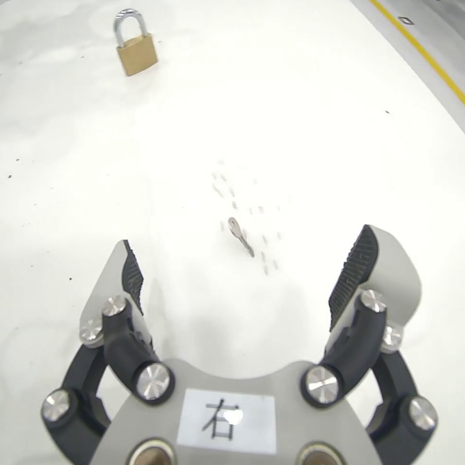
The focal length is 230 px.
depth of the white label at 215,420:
5.1 cm.
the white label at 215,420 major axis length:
2.2 cm.
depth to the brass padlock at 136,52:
25.8 cm.
